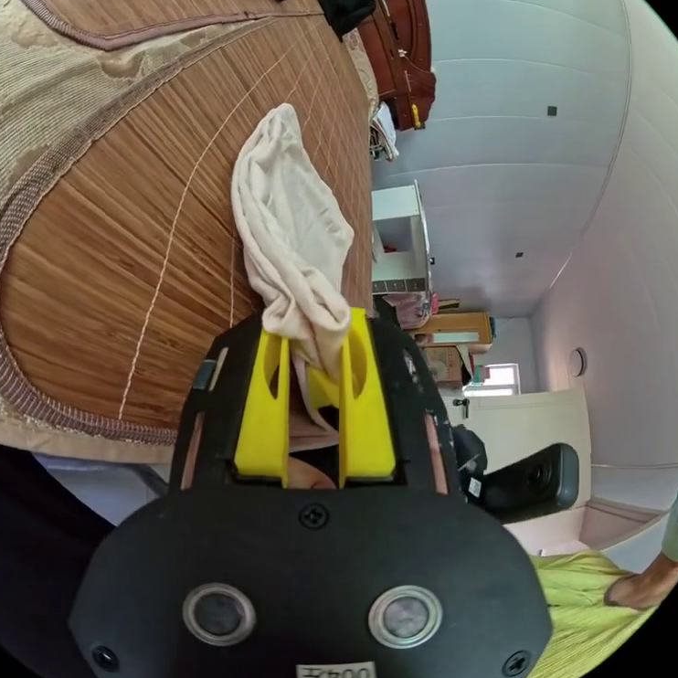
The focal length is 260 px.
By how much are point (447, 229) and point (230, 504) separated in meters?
4.46

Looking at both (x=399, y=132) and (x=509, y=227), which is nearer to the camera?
(x=399, y=132)

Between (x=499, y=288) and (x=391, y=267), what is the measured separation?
110.10 inches

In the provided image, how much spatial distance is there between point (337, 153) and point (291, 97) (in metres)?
0.35

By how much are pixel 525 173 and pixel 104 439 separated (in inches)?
172.41

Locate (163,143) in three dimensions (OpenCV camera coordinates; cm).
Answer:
(-17.1, -19.0, 16.9)

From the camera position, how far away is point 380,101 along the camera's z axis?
6.305 ft

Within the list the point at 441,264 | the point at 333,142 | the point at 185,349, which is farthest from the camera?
the point at 441,264

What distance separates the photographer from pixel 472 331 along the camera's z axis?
5.36 meters

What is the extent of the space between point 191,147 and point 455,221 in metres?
4.22

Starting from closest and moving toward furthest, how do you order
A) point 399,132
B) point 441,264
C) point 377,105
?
1. point 377,105
2. point 399,132
3. point 441,264

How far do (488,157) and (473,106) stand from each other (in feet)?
2.41

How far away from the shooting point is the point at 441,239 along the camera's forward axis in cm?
394.5

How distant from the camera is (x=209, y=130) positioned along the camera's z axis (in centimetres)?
23.2

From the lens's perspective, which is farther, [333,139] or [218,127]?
[333,139]

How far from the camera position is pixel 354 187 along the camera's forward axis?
3.199ft

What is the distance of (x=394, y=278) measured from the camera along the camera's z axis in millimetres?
3803

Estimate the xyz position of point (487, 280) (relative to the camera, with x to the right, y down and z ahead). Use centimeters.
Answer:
(304.4, -111.2, 472.6)

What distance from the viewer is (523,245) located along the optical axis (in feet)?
12.32

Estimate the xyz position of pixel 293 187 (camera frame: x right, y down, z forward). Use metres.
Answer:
(-0.080, -0.278, 0.420)

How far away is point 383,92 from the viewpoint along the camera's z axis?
5.974 feet

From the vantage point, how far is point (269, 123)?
13.26 inches
